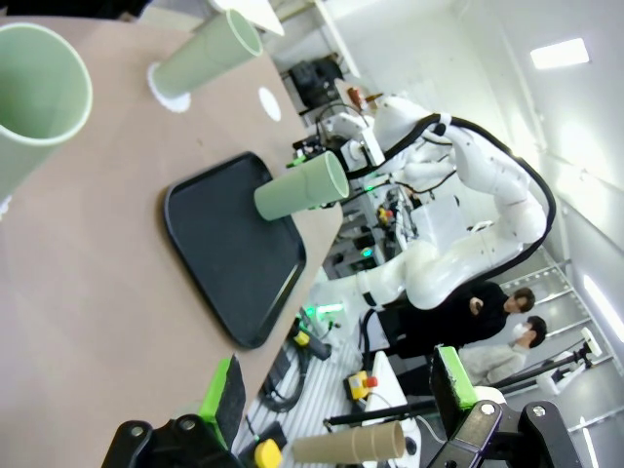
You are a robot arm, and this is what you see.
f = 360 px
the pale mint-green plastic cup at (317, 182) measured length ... 17.3 cm
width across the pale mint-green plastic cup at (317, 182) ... 7.7 cm
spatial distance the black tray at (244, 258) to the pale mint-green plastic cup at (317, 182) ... 17.5 cm
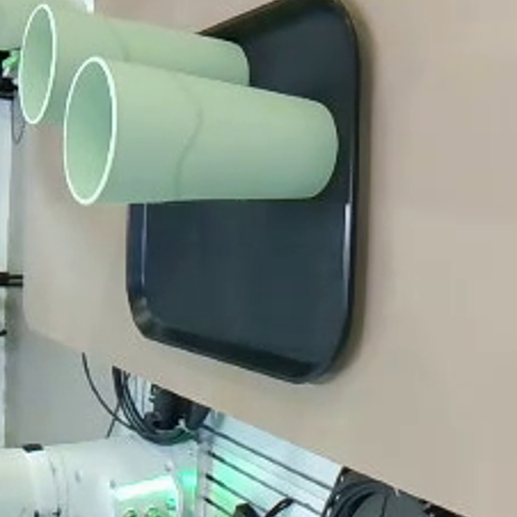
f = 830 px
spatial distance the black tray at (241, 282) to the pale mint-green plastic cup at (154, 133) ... 20.8 cm
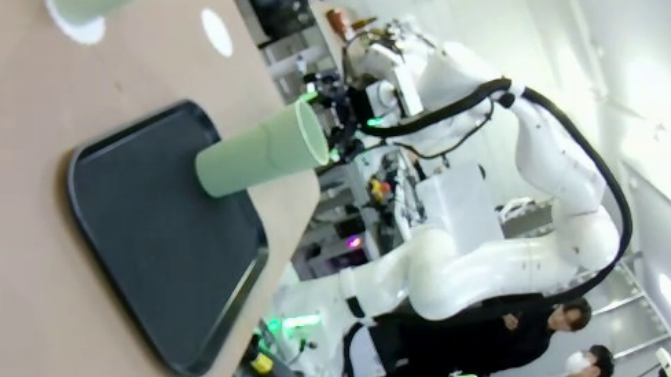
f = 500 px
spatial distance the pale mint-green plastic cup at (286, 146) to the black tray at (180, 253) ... 17.7 cm
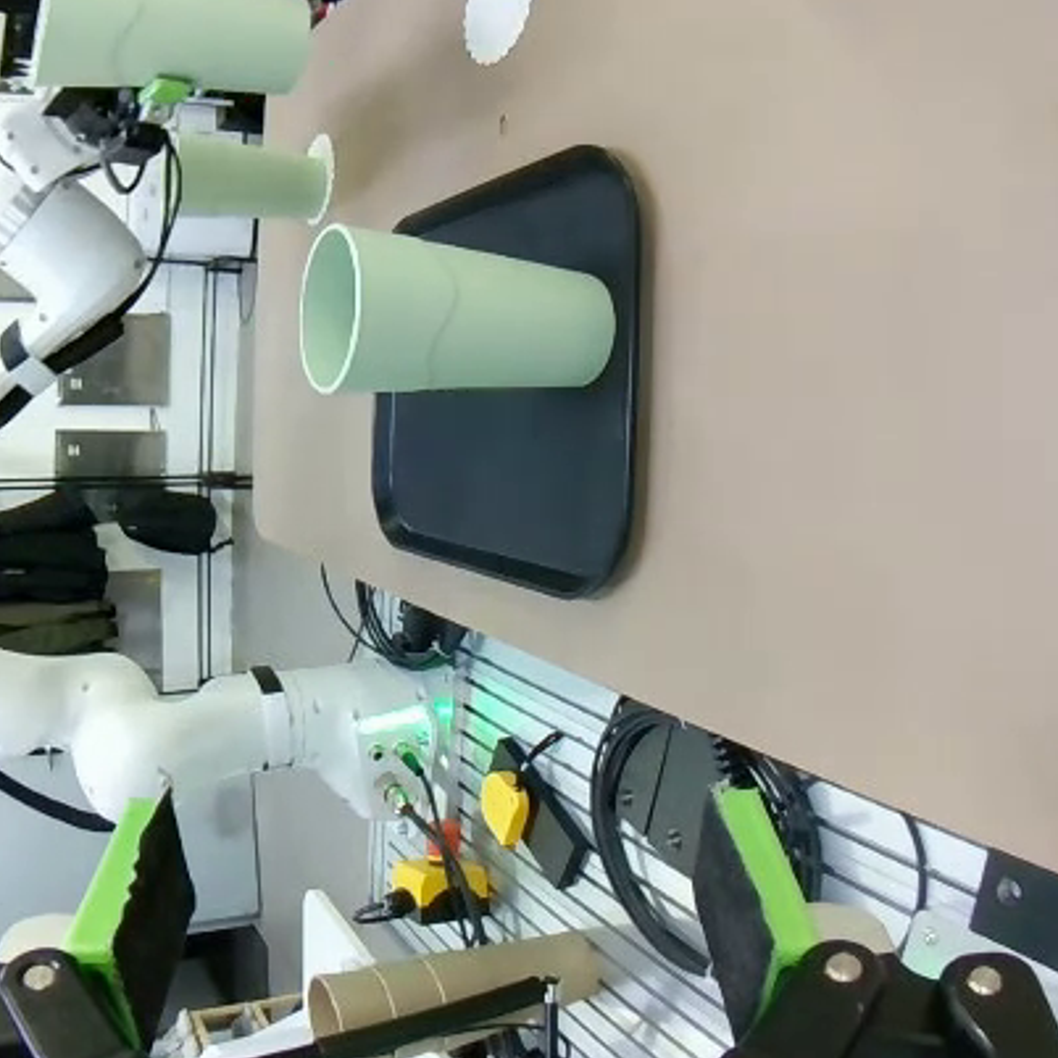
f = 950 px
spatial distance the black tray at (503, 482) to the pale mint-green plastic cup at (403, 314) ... 20.7 cm
